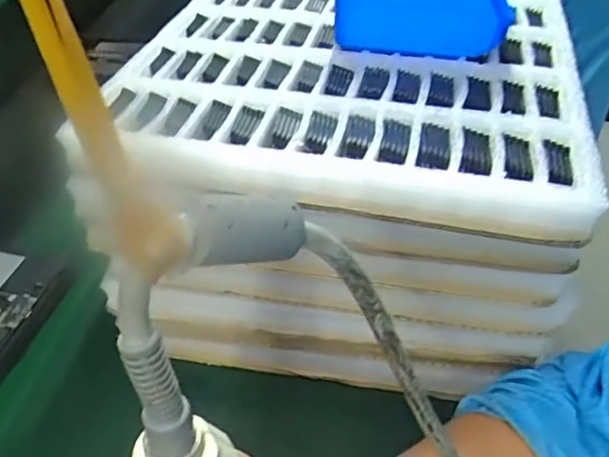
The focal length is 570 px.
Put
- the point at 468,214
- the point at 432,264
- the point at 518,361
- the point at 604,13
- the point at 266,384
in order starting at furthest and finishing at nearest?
the point at 604,13, the point at 266,384, the point at 518,361, the point at 432,264, the point at 468,214

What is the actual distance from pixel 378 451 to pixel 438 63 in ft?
1.06

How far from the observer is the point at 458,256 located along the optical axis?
1.212 ft

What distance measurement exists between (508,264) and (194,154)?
0.21 metres

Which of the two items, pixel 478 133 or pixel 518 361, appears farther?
pixel 518 361

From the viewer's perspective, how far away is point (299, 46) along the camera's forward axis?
1.575 feet

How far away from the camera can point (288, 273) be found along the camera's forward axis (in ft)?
1.34

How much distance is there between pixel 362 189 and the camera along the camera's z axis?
35.1 centimetres

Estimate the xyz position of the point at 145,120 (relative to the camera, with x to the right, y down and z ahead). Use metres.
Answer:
(-0.111, -0.075, 0.398)

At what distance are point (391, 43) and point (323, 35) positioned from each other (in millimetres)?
67

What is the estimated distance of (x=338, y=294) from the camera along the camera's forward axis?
0.41 meters

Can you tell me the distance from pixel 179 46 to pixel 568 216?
1.085ft

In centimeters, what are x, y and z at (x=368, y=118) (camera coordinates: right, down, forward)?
(4.3, -7.5, 39.8)

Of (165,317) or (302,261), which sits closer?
(302,261)

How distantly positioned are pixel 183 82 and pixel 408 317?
24.3 cm

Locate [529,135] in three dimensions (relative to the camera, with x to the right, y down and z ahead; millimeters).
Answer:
(144, -59, 384)

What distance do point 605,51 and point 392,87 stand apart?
2.268 feet

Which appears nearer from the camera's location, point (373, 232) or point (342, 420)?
point (373, 232)

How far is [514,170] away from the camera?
356 millimetres

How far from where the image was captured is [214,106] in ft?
1.35

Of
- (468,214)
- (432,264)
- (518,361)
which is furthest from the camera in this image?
(518,361)

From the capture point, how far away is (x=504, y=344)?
42.3cm

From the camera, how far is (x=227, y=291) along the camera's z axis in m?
0.43
